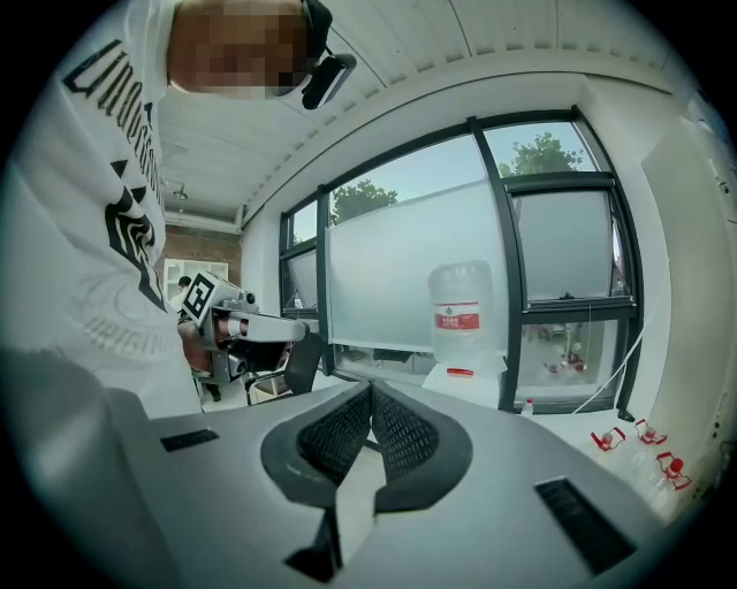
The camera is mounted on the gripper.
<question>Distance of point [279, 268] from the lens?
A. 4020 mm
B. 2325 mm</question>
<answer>B</answer>
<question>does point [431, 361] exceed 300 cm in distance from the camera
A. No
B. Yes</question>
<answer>A</answer>
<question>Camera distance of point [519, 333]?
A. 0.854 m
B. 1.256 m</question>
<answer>A</answer>
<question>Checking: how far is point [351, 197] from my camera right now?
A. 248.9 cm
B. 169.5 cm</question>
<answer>B</answer>
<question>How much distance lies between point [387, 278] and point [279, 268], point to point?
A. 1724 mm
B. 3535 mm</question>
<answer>A</answer>
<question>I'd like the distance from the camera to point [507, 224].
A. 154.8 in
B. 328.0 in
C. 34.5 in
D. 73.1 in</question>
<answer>C</answer>
